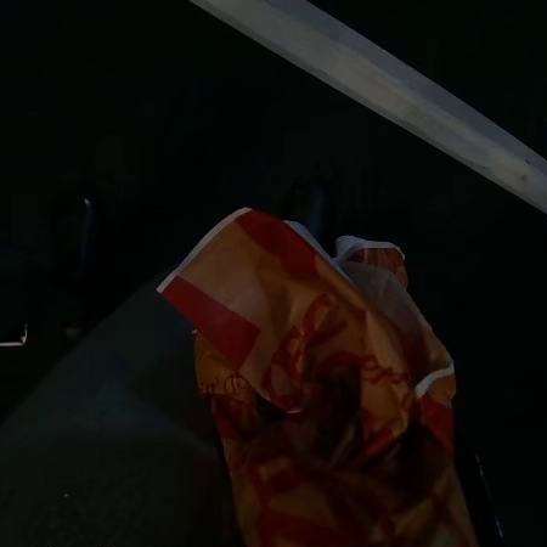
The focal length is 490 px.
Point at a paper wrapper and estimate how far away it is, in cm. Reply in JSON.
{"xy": [325, 373], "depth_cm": 7.4}
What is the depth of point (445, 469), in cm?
6.7
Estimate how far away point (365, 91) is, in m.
0.559
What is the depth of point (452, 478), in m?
0.068
